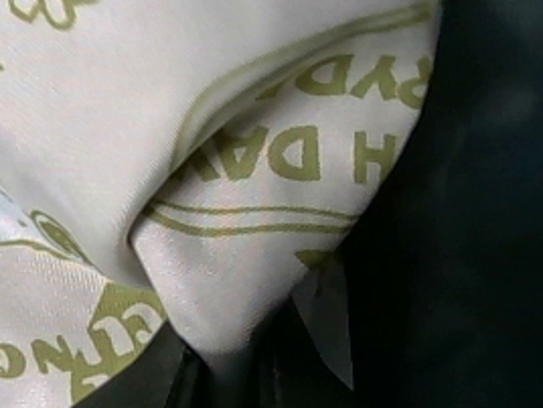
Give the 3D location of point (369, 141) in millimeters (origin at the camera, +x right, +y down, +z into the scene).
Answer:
(14, -9, 114)

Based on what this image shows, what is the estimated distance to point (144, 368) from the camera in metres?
0.102

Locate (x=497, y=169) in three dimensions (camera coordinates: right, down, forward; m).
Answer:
(0.046, -0.007, 0.162)

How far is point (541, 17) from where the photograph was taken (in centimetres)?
15.6

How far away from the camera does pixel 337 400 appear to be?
0.092 m

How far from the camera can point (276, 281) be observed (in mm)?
113

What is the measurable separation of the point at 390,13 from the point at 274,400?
0.057 m

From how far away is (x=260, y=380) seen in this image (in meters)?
0.105

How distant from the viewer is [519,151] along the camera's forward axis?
0.160 metres

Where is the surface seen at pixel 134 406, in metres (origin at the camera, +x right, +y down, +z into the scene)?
(-0.016, 0.023, 0.090)

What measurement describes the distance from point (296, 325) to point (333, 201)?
2.1 centimetres

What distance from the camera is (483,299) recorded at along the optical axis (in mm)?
169

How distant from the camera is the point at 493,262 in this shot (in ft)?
0.546

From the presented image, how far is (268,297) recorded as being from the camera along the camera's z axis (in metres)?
0.113
